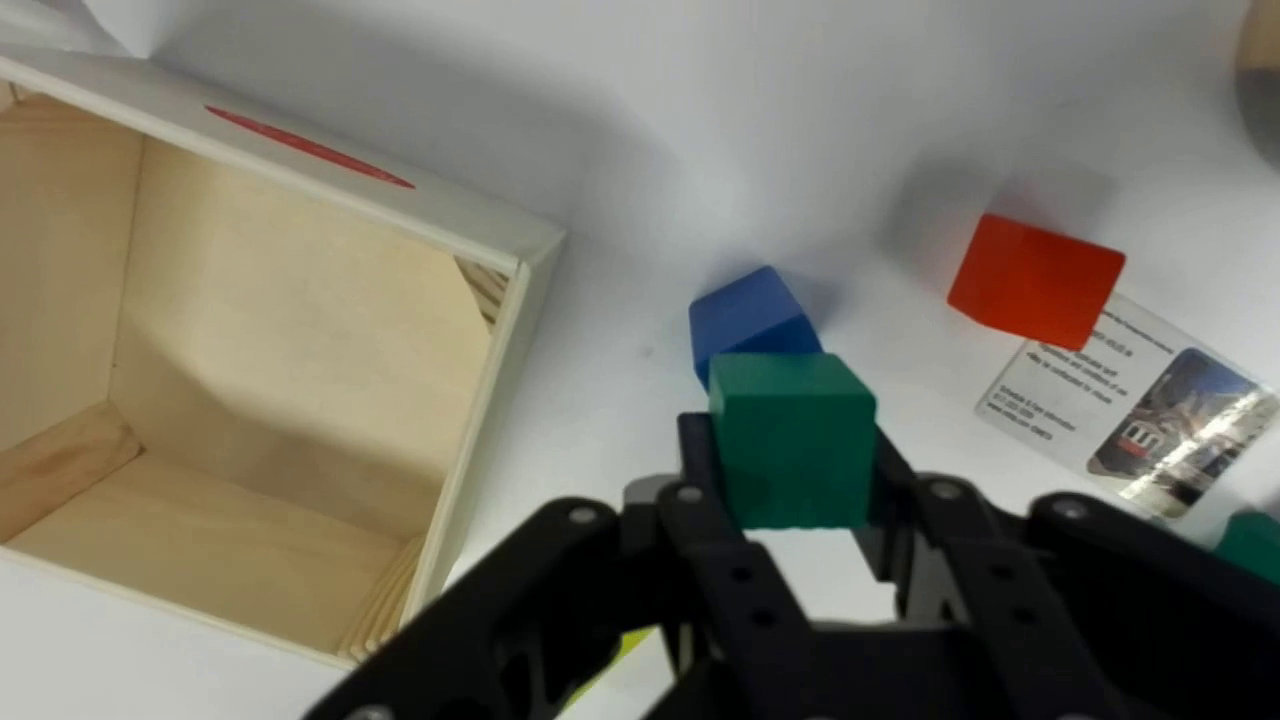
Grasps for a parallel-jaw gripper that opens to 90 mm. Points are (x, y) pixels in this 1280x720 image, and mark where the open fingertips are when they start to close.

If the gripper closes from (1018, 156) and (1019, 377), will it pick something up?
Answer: Yes

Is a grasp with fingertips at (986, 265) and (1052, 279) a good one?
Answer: No

